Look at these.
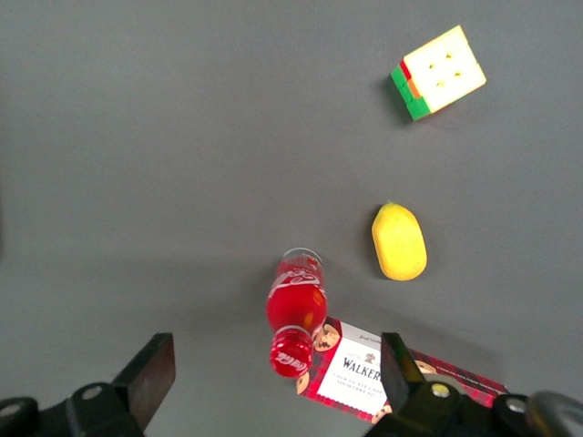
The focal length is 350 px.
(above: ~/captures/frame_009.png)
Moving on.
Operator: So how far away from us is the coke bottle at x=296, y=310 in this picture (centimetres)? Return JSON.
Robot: {"value_cm": 27.2}
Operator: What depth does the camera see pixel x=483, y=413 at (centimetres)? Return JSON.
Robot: {"value_cm": 9.2}
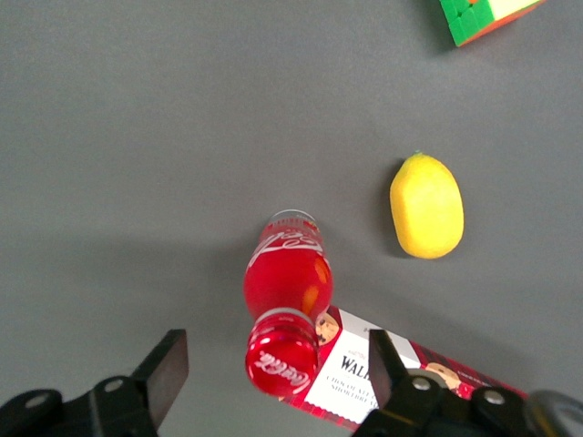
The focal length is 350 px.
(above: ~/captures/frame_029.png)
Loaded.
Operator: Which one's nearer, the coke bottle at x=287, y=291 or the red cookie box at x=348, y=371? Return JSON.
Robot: {"value": "coke bottle"}
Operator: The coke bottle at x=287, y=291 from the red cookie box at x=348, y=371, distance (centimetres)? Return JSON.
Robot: {"value_cm": 15.9}
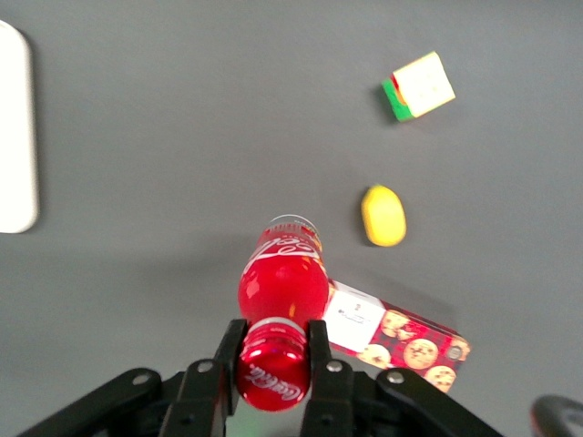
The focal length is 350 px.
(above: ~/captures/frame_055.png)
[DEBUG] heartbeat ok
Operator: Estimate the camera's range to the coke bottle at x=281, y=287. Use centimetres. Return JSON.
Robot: {"value_cm": 17.6}
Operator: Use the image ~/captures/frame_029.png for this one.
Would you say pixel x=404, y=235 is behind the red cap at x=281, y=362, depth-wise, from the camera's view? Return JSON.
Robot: {"value": true}
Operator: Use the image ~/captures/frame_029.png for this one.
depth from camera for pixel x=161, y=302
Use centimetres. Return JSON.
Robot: {"value_cm": 31.8}
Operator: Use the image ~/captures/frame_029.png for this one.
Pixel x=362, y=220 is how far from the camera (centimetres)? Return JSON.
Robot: {"value_cm": 30.7}
